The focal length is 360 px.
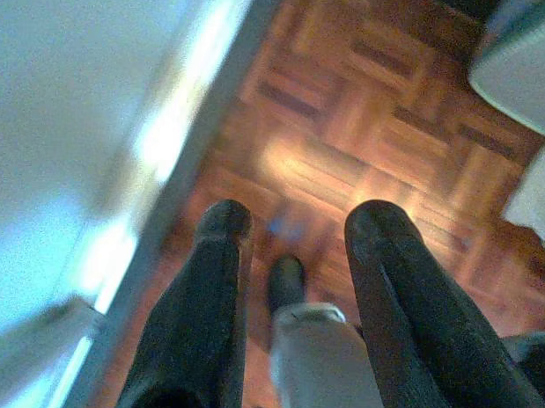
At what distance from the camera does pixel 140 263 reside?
1.904 feet

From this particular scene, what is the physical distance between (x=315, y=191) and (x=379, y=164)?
0.120 meters

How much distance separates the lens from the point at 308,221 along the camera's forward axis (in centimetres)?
62.3

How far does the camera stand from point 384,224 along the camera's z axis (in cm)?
8.6

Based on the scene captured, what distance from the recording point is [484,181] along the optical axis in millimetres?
631

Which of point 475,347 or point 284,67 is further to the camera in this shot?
point 284,67

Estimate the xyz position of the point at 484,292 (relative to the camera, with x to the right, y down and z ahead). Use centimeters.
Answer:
(37.6, 15.7, 63.2)

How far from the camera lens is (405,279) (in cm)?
6.8

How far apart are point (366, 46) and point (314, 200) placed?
28.3 cm

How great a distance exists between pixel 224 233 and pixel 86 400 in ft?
2.150

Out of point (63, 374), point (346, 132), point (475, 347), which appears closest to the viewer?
point (475, 347)

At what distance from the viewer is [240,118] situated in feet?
1.999

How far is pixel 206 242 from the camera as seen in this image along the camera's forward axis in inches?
3.04

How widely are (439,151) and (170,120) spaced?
45.6 centimetres

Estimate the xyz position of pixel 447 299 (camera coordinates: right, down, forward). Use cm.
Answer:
(3.1, 1.7, 6.4)

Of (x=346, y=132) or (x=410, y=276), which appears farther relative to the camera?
(x=346, y=132)

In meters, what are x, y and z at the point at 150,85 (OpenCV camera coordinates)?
(-0.151, -0.146, 0.441)

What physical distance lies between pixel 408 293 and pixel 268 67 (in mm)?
601

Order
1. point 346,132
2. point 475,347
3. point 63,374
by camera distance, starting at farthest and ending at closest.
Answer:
1. point 346,132
2. point 63,374
3. point 475,347

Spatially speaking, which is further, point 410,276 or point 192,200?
point 192,200

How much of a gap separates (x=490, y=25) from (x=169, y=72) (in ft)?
1.796

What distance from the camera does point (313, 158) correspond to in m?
0.621

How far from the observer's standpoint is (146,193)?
0.529m
